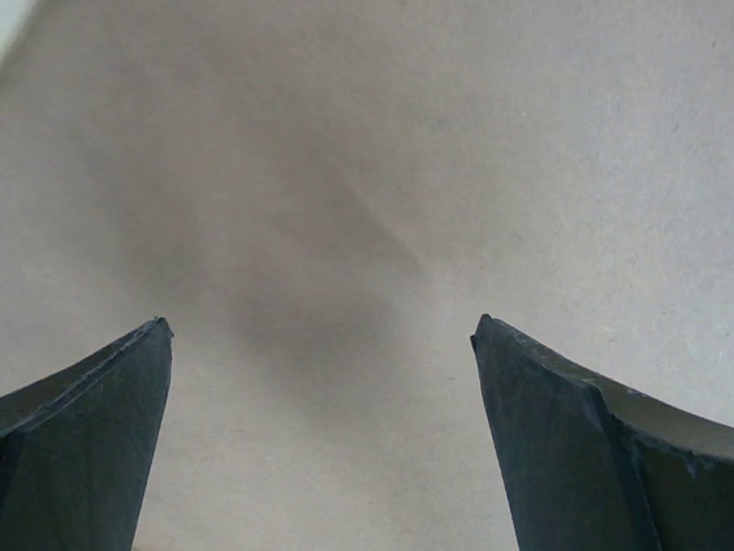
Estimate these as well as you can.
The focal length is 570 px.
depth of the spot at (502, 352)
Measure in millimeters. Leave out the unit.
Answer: 132
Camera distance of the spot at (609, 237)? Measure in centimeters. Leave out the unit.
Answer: 17.7
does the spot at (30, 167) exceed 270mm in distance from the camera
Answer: No
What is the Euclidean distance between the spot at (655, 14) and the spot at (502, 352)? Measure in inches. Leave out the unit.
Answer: 3.9
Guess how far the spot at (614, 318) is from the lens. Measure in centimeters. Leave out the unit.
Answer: 18.8
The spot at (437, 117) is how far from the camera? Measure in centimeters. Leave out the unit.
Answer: 15.8
